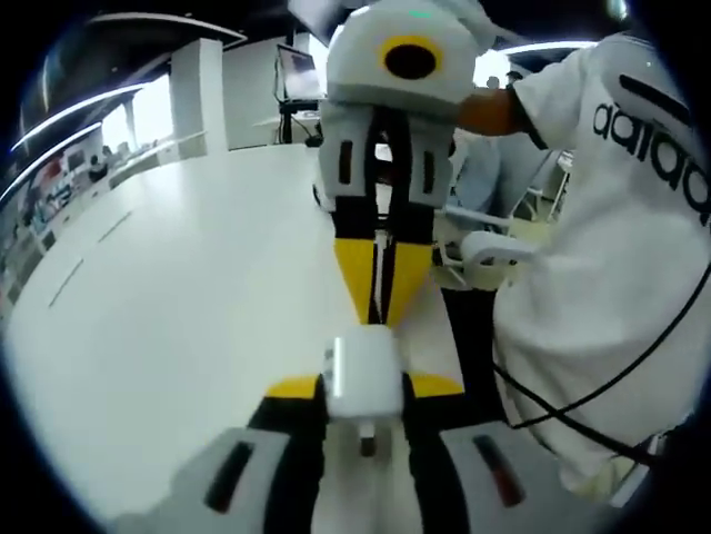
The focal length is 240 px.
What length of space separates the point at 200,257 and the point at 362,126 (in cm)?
20.6

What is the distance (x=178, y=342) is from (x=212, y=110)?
15.756 ft

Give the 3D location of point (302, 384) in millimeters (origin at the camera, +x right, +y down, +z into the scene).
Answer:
(-24, 51, 89)

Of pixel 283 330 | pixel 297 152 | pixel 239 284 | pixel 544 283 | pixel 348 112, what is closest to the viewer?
pixel 348 112

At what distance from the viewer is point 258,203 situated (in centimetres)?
30.4

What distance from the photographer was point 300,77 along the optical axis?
0.663 m

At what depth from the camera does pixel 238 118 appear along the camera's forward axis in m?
3.811

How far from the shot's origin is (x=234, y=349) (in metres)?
0.134

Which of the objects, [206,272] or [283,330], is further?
[206,272]

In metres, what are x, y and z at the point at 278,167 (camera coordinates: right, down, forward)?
(-0.173, -0.208, 0.444)

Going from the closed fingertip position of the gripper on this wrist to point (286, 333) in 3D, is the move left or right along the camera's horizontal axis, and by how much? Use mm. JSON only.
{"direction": "left", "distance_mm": 47}

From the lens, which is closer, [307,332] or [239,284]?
[307,332]

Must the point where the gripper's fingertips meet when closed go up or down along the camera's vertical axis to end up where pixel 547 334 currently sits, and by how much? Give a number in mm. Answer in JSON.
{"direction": "down", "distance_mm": 22}

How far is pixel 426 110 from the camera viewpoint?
0.109 metres

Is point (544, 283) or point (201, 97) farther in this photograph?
point (201, 97)

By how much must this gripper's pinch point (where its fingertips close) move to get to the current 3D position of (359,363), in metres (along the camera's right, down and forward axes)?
(0.002, -0.007, -0.026)

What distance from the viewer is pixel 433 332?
153 millimetres

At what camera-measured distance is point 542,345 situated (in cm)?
17.7

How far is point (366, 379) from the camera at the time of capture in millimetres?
92

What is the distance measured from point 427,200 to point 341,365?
9.5cm

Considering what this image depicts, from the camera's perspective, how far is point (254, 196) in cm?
32.6

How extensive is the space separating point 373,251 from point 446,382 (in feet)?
0.241

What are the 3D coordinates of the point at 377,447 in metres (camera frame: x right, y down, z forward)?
(0.009, 0.093, 0.093)

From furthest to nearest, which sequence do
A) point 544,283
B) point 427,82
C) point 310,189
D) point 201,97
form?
1. point 201,97
2. point 310,189
3. point 544,283
4. point 427,82

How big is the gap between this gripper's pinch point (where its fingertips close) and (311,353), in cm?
3.2

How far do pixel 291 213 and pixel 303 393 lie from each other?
239 mm

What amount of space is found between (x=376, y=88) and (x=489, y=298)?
36.8 centimetres
